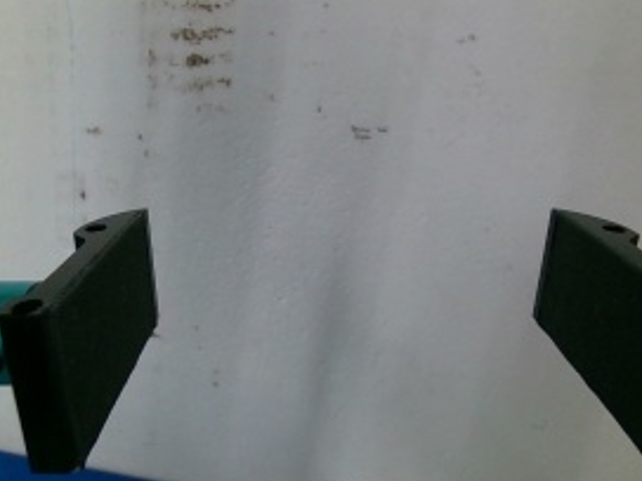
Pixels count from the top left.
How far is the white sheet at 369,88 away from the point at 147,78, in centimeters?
10.2 cm
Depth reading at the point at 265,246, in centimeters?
24.6 cm
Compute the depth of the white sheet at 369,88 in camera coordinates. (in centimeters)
22.7 cm
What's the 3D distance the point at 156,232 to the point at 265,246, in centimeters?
5.4 cm
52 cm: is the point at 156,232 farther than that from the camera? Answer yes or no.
no
